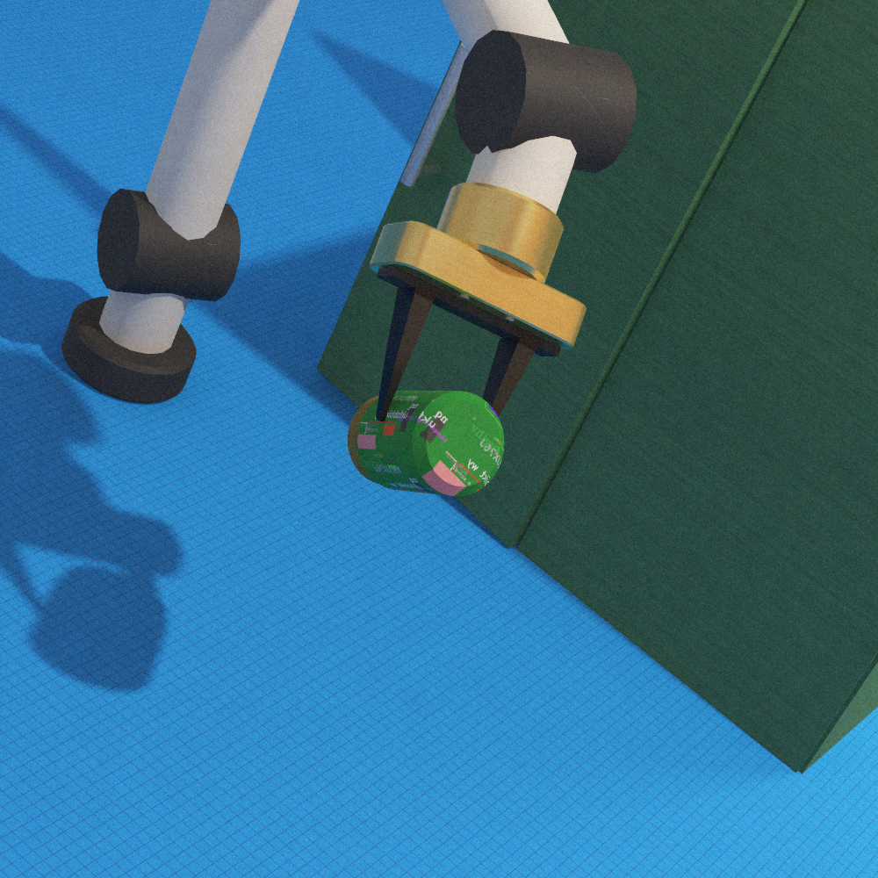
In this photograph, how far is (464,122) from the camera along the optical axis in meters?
1.269

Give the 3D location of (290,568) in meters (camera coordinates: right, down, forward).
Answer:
(-0.108, 0.094, 1.486)

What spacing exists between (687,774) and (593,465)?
9.73 inches

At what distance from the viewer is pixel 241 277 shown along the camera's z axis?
5.906ft

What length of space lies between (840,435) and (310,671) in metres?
0.407

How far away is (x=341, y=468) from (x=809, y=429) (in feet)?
1.248

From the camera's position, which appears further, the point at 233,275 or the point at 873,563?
the point at 233,275

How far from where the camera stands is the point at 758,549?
1.500 m

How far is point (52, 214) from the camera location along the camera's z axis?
1.760 m

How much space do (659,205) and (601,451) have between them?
0.201 meters

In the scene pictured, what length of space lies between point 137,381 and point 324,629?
0.857ft

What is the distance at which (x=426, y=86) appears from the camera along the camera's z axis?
7.608 ft

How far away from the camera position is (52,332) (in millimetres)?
1612

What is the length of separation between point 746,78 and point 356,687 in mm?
497

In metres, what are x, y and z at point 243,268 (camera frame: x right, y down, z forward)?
(-0.174, -0.152, 1.816)

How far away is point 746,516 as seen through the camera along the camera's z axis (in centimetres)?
149.8

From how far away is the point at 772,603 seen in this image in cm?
150.4

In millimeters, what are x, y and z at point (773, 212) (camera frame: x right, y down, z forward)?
(234, -158, 1427)

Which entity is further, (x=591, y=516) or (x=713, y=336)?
(x=591, y=516)

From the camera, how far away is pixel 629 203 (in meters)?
1.485
